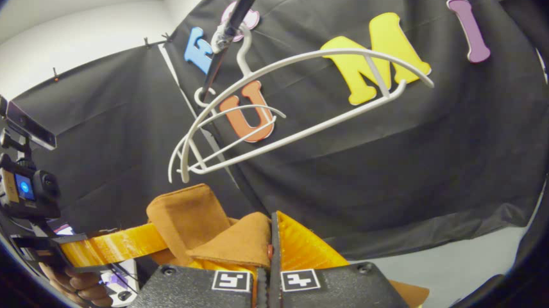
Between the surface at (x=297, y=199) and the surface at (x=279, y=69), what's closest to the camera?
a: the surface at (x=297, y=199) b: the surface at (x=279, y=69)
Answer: b: the surface at (x=279, y=69)
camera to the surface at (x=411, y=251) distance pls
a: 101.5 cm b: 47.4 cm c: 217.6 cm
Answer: a: 101.5 cm
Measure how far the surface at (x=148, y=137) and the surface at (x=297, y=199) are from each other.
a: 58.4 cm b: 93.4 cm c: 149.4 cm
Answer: b: 93.4 cm
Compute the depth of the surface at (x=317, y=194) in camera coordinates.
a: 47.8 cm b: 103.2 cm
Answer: b: 103.2 cm
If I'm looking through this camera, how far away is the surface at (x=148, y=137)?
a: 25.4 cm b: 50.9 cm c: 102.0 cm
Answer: c: 102.0 cm
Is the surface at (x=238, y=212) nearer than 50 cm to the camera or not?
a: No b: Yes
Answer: a: No
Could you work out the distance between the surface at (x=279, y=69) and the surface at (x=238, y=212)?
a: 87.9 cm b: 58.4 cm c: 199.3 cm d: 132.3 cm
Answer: a: 87.9 cm
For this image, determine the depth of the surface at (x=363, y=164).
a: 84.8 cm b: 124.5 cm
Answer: a: 84.8 cm
